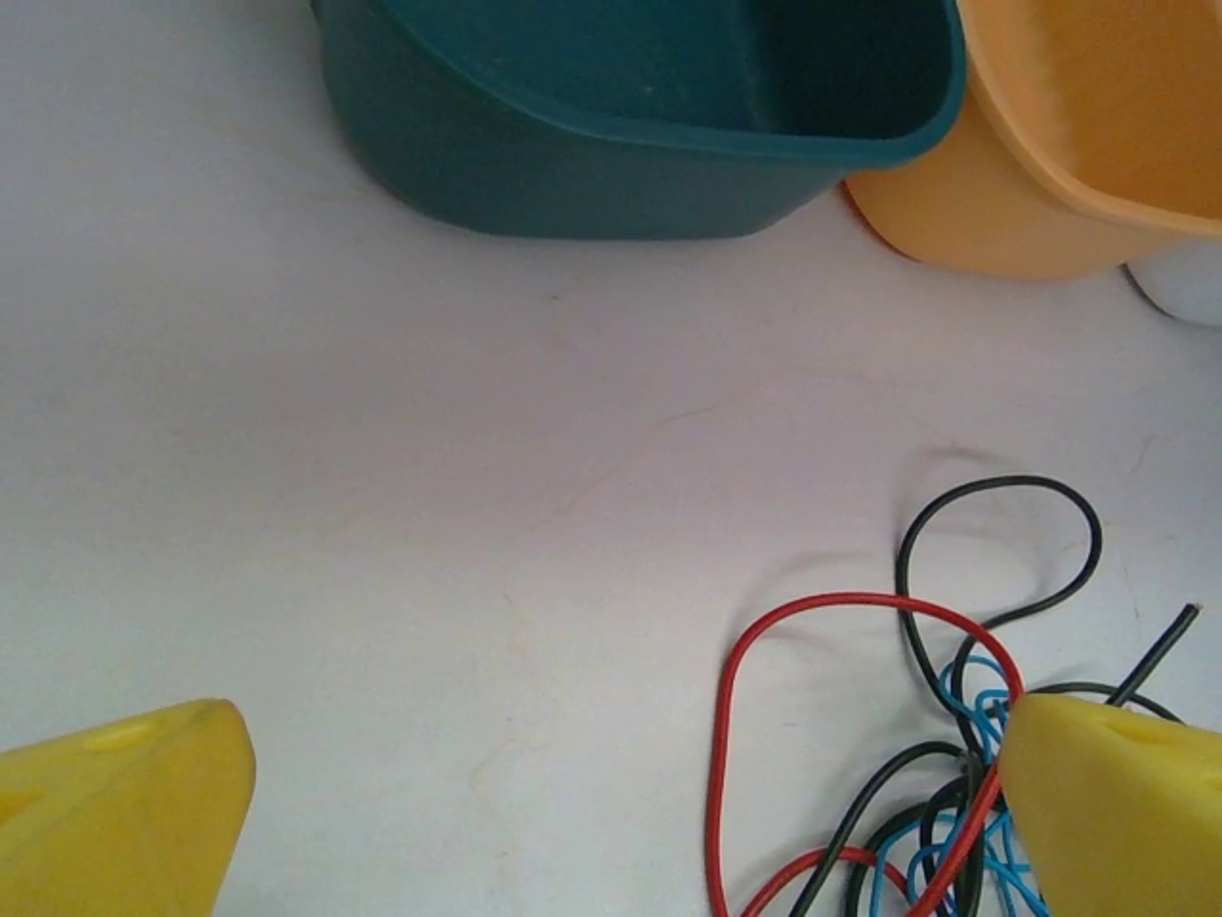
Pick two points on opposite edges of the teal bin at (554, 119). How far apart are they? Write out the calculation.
True span ≈ 14.8 cm
Opposite edges: (338, 119), (953, 119)
Span in the image = 953 − 338 = 615 px
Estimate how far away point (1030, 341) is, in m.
0.290
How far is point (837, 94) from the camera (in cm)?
22.3
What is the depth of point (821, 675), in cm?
21.0
